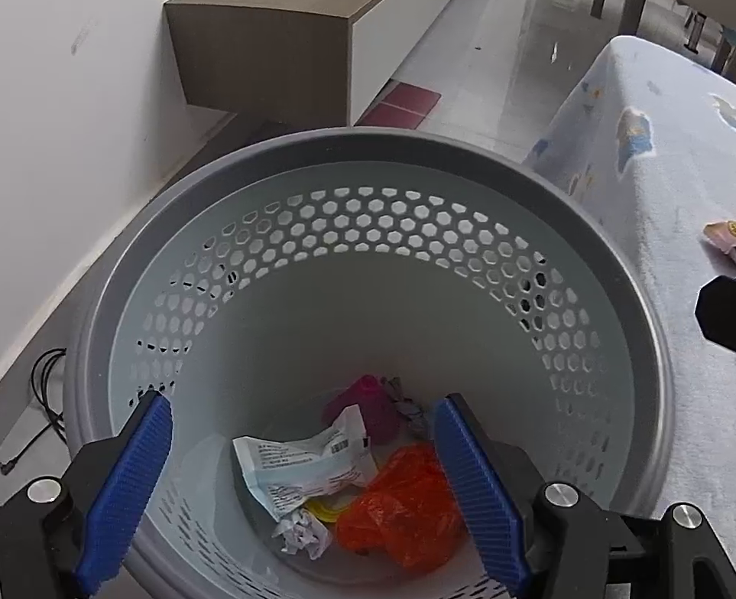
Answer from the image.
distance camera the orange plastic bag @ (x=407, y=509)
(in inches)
It's about 11.4 in away.
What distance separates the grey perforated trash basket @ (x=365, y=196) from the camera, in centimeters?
Roughly 28.3 cm.
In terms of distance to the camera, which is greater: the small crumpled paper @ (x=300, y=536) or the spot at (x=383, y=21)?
the spot at (x=383, y=21)
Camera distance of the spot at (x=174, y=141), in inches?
Roughly 29.6 in.
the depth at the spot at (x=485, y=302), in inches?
I'd say 12.0 in.
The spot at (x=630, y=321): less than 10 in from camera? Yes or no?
Yes.
